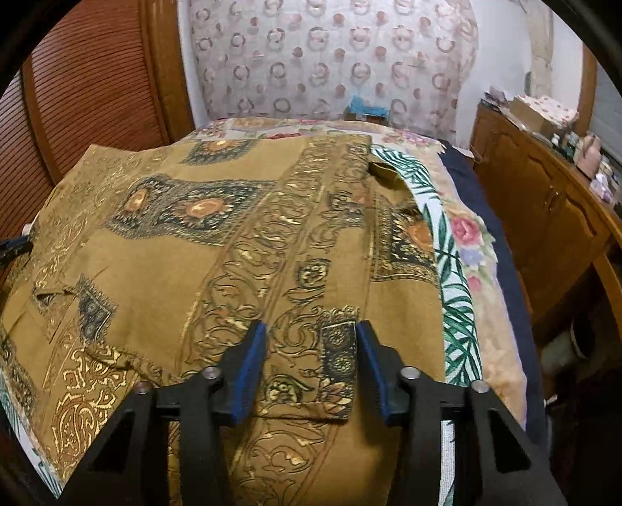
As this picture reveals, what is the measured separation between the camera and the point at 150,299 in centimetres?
12.4

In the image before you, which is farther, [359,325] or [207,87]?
[207,87]

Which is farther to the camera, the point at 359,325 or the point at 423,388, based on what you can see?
the point at 359,325

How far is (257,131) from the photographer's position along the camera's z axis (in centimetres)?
111.2

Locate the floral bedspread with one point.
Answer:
(462,272)

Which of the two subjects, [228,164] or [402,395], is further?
[228,164]

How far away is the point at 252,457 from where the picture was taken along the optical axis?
0.072 metres

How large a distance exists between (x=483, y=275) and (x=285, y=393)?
1.862ft

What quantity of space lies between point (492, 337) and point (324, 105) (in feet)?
6.061

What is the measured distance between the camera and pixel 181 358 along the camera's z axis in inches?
4.09

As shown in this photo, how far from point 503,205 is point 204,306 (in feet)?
5.230

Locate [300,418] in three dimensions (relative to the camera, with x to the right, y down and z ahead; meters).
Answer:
(-0.004, 0.069, 0.085)

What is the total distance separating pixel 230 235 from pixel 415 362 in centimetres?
13.3

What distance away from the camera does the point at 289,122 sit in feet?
3.834

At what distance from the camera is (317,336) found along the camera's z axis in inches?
4.33

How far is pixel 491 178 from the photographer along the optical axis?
1243mm

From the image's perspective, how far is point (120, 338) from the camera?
0.342ft

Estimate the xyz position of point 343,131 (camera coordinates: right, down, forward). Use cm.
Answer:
(15.2, -58.5, 106.7)
